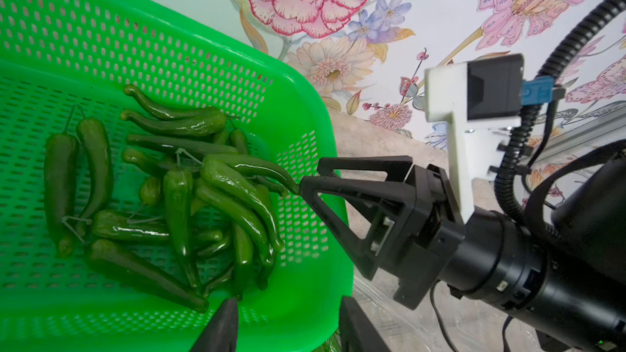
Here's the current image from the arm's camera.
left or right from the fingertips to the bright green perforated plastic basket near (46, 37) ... left
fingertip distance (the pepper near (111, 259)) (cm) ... 16.6
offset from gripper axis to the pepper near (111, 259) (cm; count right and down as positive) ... (-13.6, 5.4)
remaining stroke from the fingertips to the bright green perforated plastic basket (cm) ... 19.0
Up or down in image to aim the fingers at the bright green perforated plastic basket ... up
